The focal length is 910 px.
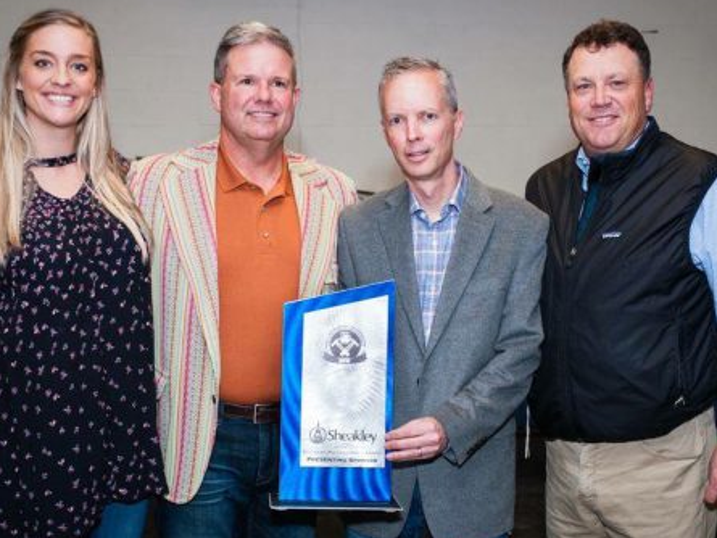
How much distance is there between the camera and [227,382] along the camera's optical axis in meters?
2.01

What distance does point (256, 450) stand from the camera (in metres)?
2.02

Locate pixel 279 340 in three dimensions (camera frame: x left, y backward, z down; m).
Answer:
(0.18, -2.04, 0.16)

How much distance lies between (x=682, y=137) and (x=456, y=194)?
4379 millimetres

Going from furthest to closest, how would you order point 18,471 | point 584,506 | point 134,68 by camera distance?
point 134,68, point 584,506, point 18,471

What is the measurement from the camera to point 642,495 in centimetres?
200

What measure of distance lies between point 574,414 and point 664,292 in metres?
0.33

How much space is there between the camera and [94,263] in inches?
70.3

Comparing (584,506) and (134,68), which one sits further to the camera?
(134,68)

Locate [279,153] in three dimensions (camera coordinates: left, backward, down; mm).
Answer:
(188, -2169, -274)

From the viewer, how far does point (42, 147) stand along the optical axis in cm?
189

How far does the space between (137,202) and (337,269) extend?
1.54 ft

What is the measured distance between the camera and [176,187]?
80.0 inches

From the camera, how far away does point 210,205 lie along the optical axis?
2034 millimetres

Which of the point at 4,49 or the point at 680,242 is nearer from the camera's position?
the point at 680,242

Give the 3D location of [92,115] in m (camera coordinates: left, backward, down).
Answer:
(0.56, -1.93, -0.33)

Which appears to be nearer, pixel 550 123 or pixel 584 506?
pixel 584 506

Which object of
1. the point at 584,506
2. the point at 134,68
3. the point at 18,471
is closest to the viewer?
the point at 18,471

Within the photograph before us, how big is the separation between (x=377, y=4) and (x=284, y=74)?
12.5 feet

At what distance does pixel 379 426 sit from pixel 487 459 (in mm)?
271

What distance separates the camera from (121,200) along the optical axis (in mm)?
1873

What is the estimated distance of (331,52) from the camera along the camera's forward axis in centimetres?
568

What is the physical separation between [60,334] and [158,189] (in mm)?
422
